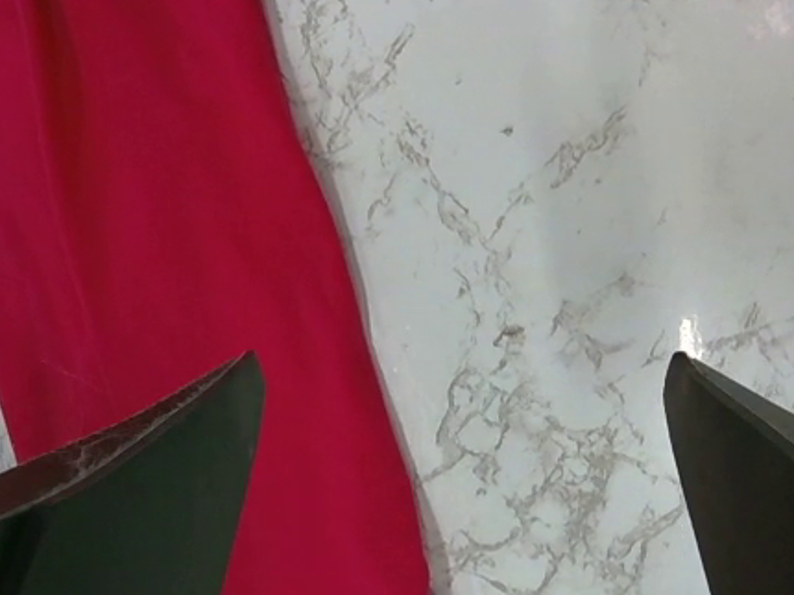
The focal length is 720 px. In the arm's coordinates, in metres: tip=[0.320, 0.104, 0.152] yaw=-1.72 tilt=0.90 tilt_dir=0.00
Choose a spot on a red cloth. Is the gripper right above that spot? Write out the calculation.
Red cloth: pixel (80, 72)
Spot straight below the gripper: (530, 335)
Gap right in the picture ≈ -0.189 m
Gap up in the picture ≈ 0.113 m
Picture right, in the arm's axes = (cos(yaw), sin(yaw)) = (cos(-1.72), sin(-1.72)) = (-0.149, -0.989)
Picture up, in the arm's axes = (-sin(yaw), cos(yaw)) = (0.989, -0.149)
Move = gap right · picture right + gap up · picture up = -0.189 · (-0.149, -0.989) + 0.113 · (0.989, -0.149) = (0.140, 0.170) m
Goal = tip + move = (0.320, 0.104) + (0.140, 0.170) = (0.460, 0.274) m
Length of the move = √(0.140² + 0.170²) = 0.220 m
Lined up (within 0.02 m)? 0.220 ≥ 0.02, so no
